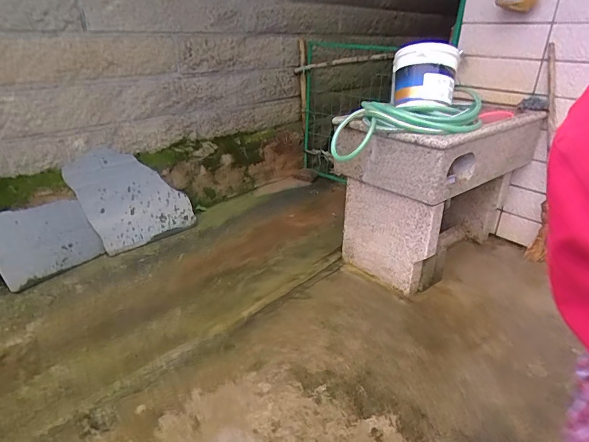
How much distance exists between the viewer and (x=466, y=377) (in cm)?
124.7

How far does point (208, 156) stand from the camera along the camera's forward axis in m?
2.22

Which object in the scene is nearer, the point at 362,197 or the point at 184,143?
the point at 362,197

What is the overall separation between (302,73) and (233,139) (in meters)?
0.62

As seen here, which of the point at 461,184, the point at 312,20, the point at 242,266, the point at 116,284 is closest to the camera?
the point at 461,184

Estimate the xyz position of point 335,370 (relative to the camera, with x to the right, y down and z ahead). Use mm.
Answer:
(134, 489, 1274)

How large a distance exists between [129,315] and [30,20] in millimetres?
1255

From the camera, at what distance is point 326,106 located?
261.4 cm

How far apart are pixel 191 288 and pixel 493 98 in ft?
5.23

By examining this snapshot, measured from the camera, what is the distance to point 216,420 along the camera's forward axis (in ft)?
3.64

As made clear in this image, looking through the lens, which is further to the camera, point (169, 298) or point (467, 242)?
point (467, 242)

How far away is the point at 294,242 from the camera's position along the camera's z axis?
6.946ft

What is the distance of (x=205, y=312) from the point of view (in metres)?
1.62

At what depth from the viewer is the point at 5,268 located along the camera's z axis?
63.80 inches

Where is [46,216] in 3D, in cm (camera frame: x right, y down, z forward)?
(-106.7, -2.0, 167.9)

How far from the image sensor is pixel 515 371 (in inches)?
50.06

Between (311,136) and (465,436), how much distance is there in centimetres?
198.8

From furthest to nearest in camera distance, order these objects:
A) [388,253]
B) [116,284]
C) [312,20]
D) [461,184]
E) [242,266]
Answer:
[312,20], [242,266], [116,284], [388,253], [461,184]

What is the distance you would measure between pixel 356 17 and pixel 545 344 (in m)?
2.13

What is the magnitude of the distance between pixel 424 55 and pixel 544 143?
0.74 m

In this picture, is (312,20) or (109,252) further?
(312,20)

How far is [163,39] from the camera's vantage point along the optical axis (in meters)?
1.89

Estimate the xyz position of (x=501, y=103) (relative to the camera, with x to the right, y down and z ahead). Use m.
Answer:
(0.900, -0.509, 1.694)
